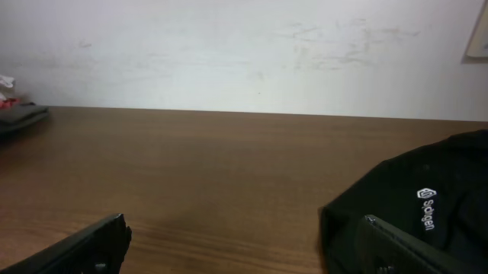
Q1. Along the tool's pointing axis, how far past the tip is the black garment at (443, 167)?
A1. Along where the gripper points, the separation between its tips and the black garment at (443, 167) is 10 in.

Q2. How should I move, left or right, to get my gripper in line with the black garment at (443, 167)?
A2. From the hand's current position, the black garment at (443, 167) is to the right.

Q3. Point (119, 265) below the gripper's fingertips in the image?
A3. Yes.

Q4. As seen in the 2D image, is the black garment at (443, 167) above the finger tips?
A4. Yes.

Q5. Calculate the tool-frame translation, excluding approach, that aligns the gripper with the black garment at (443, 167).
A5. The alignment correction needed for the black garment at (443, 167) in the gripper's own frame is 12 in to the right and 5 in down.

